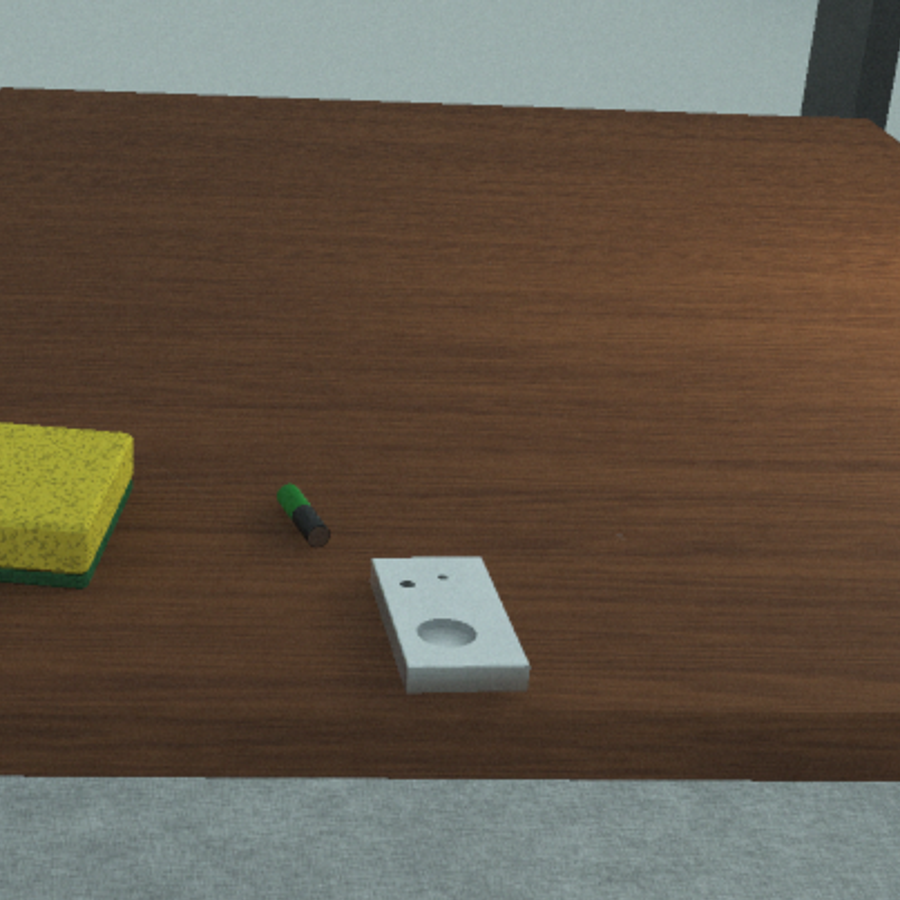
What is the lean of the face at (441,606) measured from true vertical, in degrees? Roughly 90 degrees.
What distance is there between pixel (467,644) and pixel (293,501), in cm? Roughly 13.5 cm.
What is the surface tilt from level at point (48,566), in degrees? Roughly 87 degrees.
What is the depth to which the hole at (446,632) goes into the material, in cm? Roughly 0.4 cm.
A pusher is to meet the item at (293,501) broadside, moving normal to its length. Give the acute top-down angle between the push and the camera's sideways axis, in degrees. Roughly 24 degrees.
